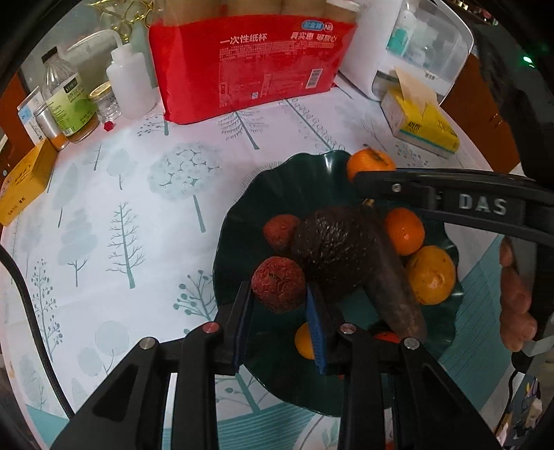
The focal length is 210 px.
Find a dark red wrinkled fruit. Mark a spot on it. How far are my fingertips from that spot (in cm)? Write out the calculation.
Where the fingertips would meet: pixel (275, 290), depth ≈ 13.1 cm
Dark red wrinkled fruit: pixel (277, 280), depth ≈ 10.9 cm
Ahead = object depth − fingertip depth = 10.9 − 13.1 = -2.2 cm
Right of the fingertips ≈ 0.1 cm
Down from the fingertips ≈ -1.1 cm
Straight-line distance = √(ahead² + right² + down²) = √((-2.2)² + 0.1² + (-1.1)²) = 2.5 cm
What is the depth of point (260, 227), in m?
0.172
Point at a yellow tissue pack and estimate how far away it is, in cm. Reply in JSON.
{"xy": [410, 108], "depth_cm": 23.5}
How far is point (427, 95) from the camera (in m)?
0.226
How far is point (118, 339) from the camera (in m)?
0.131
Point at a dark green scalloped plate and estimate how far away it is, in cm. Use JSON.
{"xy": [308, 183], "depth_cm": 19.4}
